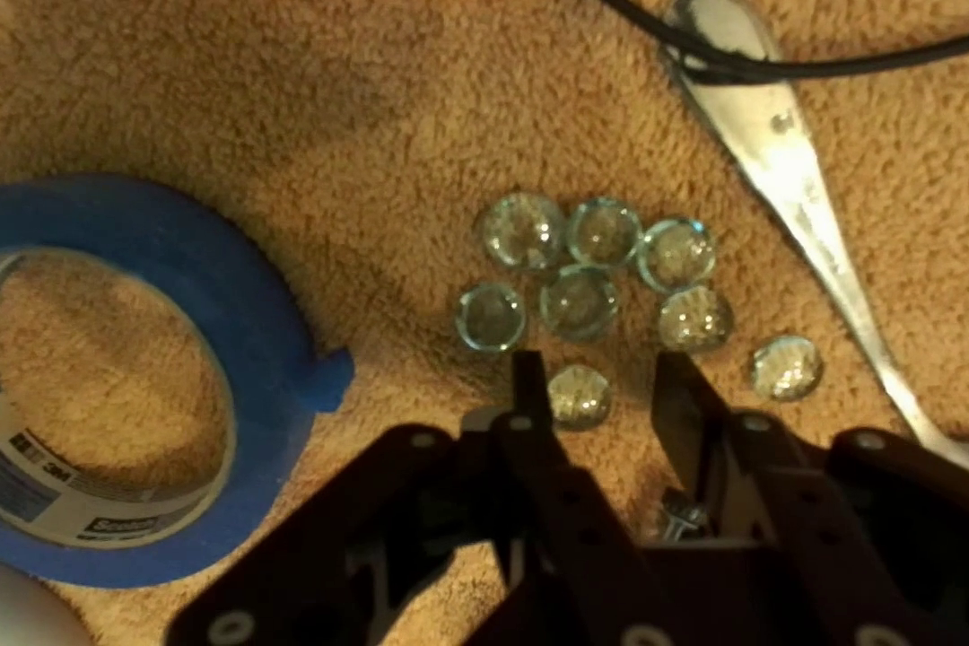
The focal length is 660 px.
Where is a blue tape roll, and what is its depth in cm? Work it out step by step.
Pixel: (89, 532)
Edges: (126, 178), (126, 587)
Size in pixels = 587 - 178 = 409 px
Physical size ≈ 10.7 cm
Depth = focal length * physical size / size in pixels = 660 * 10.7 / 409 = 17.3 cm
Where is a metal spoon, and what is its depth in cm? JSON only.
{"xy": [750, 113], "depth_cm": 15.2}
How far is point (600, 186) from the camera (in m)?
0.159
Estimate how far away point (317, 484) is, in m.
0.192
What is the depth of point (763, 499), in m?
0.097
